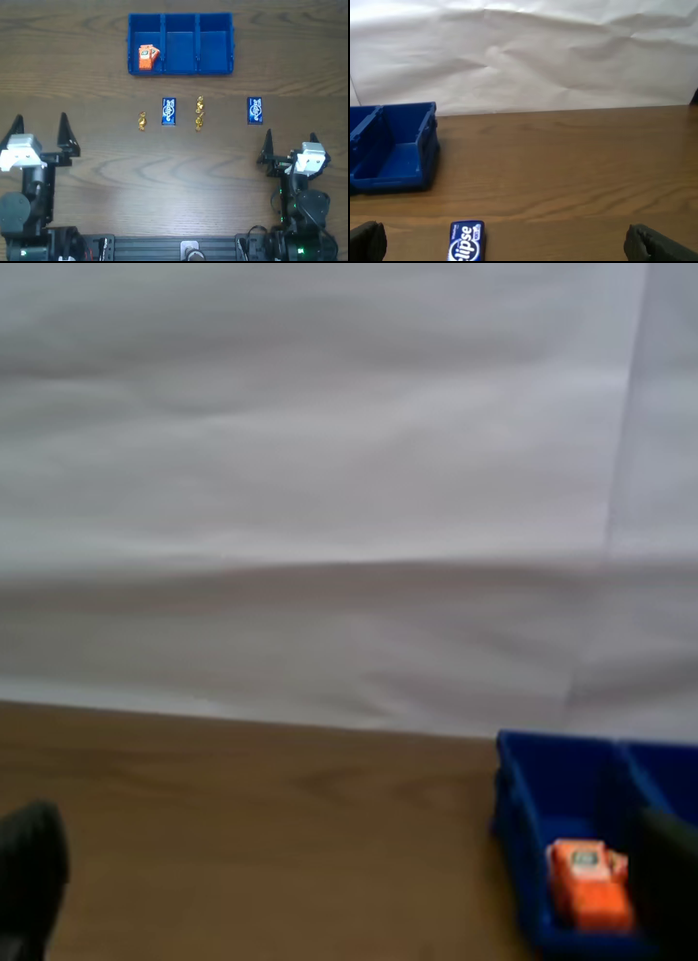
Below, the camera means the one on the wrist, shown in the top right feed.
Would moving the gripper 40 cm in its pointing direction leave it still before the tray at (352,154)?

no

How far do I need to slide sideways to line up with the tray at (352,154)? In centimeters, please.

22 cm left

